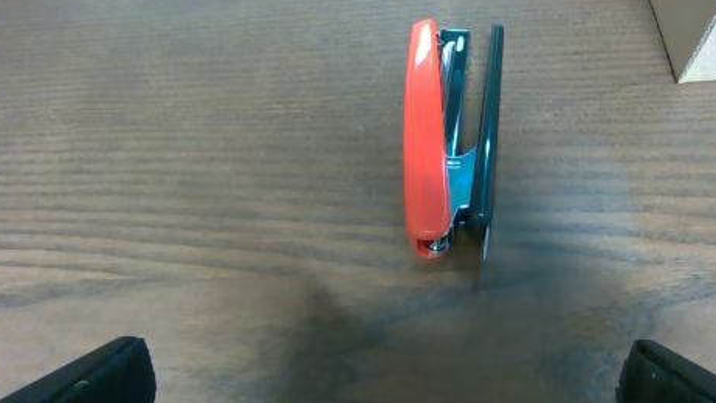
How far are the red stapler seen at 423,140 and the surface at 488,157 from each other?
2.9 cm
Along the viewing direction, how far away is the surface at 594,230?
17.7 cm
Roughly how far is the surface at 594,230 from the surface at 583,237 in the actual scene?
0.5 cm
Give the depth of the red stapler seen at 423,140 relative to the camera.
17.7 cm
